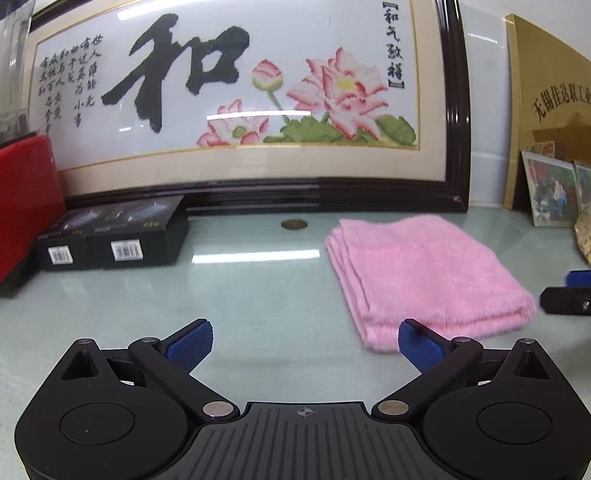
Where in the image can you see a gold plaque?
[558,86]

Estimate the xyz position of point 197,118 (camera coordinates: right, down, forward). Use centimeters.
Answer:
(-13.9, -17.2, 38.0)

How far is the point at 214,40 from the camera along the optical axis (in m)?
0.348

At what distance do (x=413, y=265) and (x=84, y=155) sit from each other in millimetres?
494

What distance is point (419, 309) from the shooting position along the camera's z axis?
0.613 ft

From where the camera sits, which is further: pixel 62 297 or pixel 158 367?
pixel 62 297

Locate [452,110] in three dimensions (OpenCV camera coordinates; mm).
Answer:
(235, -199, 374)

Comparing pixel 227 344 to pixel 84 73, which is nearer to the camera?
pixel 227 344

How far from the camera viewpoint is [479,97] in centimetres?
41.6

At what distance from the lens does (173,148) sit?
38.9 centimetres

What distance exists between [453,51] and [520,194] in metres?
0.286

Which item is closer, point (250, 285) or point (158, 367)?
point (158, 367)

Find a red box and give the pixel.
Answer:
(14, 209)

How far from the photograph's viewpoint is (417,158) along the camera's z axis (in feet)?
1.318

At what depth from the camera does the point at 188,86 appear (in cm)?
36.6

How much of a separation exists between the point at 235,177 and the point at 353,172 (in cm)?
16.5

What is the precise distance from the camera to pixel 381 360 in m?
0.191

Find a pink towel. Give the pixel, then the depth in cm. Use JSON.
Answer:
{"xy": [427, 276], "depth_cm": 22.7}

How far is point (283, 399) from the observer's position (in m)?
0.166

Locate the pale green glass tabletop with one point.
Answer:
(240,292)

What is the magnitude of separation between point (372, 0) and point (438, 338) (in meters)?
0.470

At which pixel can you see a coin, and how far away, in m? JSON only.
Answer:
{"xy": [295, 225], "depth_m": 0.386}
